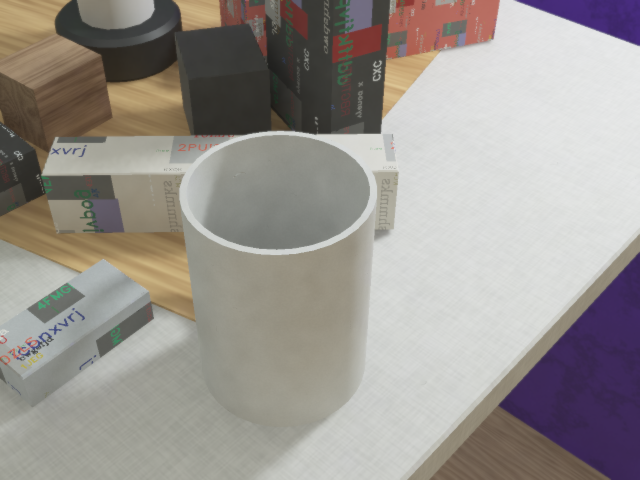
Query: depth from camera for the mug at pixel (282, 300)
(A) 16 cm (B) 34 cm
Result: B
Query: What distance is the box at pixel (70, 330) from the camera at?
(A) 84 cm (B) 29 cm (C) 59 cm (D) 41 cm
Result: D
Query: farther from camera: the spot at pixel (638, 170) or the spot at pixel (366, 177)?
(A) the spot at pixel (366, 177) (B) the spot at pixel (638, 170)
Result: B
Query: Does the spot at pixel (261, 283) or the spot at pixel (314, 97) sit farther from the camera?
(A) the spot at pixel (314, 97) (B) the spot at pixel (261, 283)
Result: A
